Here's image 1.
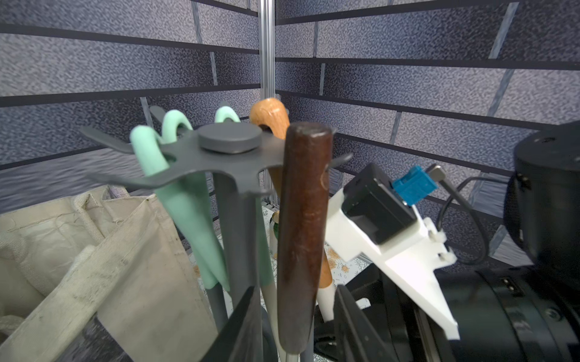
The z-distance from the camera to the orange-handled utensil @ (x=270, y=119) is 10.8 cm.
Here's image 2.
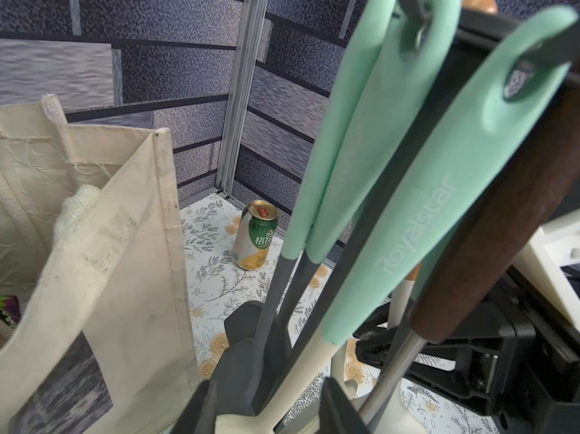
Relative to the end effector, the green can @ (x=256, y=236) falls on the left.
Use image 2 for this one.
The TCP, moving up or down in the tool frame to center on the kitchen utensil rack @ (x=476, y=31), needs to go 9.6 cm up.
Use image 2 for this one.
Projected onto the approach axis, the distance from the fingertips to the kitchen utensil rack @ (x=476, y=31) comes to 3.5 cm.
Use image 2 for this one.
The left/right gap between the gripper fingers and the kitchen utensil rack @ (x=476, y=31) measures 5.9 cm right.
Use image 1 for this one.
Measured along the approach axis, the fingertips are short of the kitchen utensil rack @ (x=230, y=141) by 1.4 cm.
